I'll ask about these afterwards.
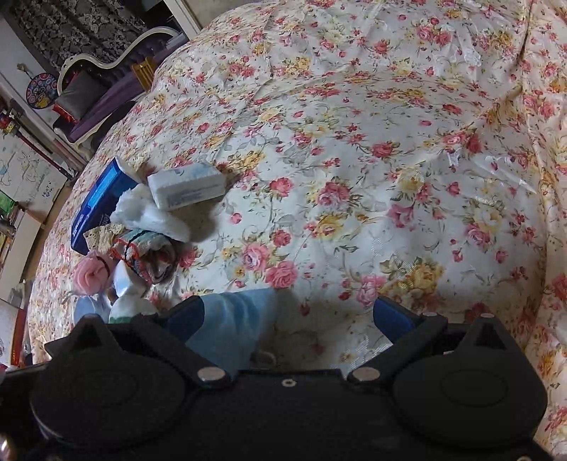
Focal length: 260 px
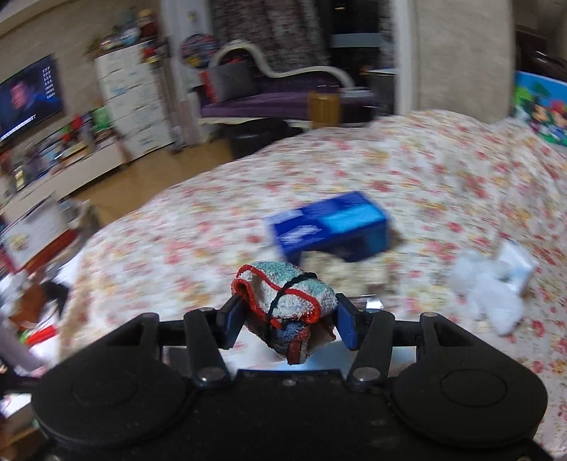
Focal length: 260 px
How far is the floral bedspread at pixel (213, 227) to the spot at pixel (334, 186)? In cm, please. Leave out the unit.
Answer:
24.7
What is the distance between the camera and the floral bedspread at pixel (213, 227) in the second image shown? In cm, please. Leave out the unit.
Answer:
44.9
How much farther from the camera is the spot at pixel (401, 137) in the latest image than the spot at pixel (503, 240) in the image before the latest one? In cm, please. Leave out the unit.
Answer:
37.5
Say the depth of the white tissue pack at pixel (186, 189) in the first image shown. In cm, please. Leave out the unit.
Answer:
24.0
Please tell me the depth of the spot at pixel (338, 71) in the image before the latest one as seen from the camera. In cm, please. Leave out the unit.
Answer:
36.4
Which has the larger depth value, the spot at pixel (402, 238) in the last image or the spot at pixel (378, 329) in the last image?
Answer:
spot at pixel (402, 238) in the last image
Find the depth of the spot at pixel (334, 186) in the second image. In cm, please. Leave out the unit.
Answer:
51.8
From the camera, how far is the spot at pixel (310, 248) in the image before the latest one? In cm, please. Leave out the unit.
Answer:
21.3
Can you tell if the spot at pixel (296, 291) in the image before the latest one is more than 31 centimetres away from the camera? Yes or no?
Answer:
No.
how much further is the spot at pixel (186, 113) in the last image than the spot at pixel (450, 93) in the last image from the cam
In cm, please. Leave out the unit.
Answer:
150.5
